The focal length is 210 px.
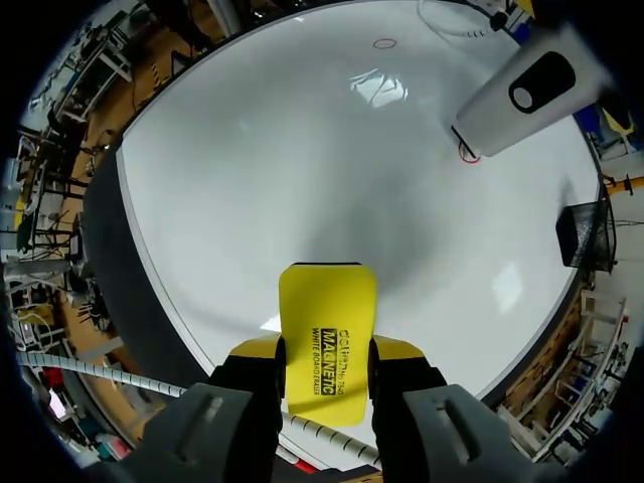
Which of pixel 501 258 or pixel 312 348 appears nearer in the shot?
pixel 312 348

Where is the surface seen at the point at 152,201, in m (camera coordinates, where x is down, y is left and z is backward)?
(-0.049, 0.194, -0.172)

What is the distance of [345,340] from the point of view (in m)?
0.093

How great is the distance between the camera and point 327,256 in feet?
0.549

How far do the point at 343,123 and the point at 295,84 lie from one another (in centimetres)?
7.3

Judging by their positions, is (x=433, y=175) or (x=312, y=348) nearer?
(x=312, y=348)

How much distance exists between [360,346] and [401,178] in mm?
137

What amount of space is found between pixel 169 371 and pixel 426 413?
278mm

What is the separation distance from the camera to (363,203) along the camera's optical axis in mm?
167

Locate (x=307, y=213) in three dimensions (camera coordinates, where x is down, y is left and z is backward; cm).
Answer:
(-2.6, 1.6, -16.8)

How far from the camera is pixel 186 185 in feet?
0.561

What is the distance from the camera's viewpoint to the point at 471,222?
164 millimetres

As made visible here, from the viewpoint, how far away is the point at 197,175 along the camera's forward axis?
17.1 cm

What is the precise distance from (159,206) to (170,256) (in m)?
0.056

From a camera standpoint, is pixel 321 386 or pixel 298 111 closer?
pixel 321 386

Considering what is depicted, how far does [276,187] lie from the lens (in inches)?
6.63

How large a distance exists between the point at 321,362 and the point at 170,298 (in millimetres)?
178

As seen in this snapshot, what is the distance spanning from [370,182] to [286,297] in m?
0.118

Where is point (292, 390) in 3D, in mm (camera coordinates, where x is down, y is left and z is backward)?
(77, 19, -93)

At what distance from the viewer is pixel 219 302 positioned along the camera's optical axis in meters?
0.170

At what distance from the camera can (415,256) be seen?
166 millimetres
